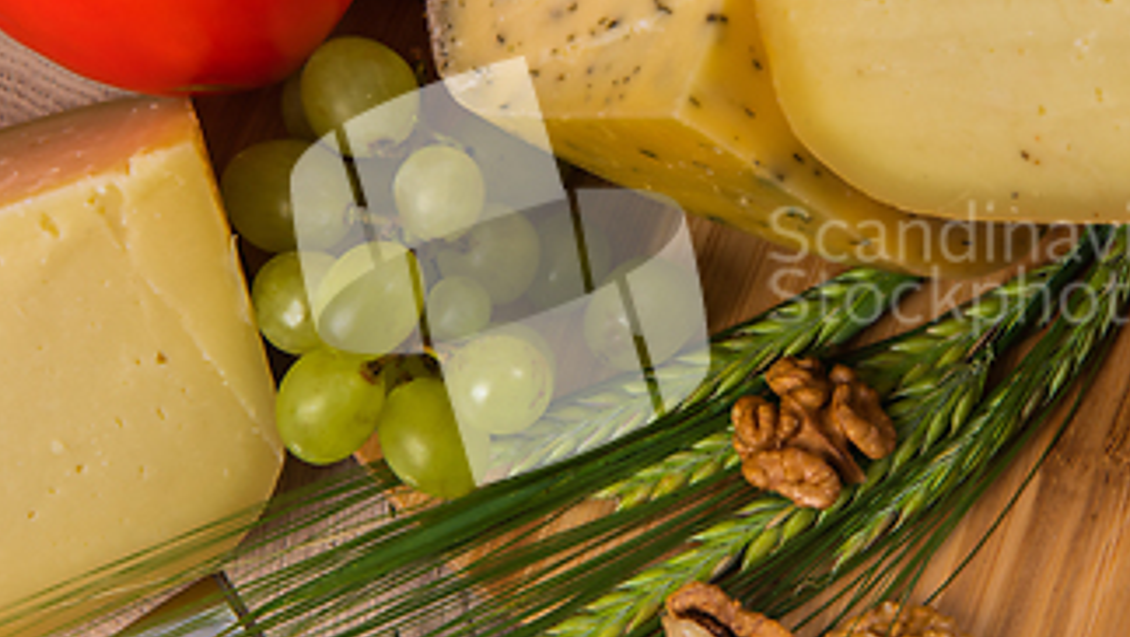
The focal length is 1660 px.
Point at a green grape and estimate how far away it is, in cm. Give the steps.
Position in the image: (274, 197)
Endpoints: (222, 173), (348, 222)
Apparent size = sqrt((348 - 222)**2 + (222 - 173)**2) = 135 px
Actual size ~ 2.3 cm
Distance from the camera = focal length * actual size / apparent size = 1660 * 2.3 / 135 = 28.3 cm
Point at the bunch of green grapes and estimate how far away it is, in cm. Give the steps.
Position in the image: (383, 281)
Endpoints: (316, 54), (467, 488)
Apparent size = sqrt((467 - 316)**2 + (488 - 54)**2) = 460 px
Actual size ~ 7.8 cm
Distance from the camera = focal length * actual size / apparent size = 1660 * 7.8 / 460 = 28.1 cm
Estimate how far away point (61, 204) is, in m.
0.278
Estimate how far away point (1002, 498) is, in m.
0.283
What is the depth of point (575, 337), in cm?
29.3
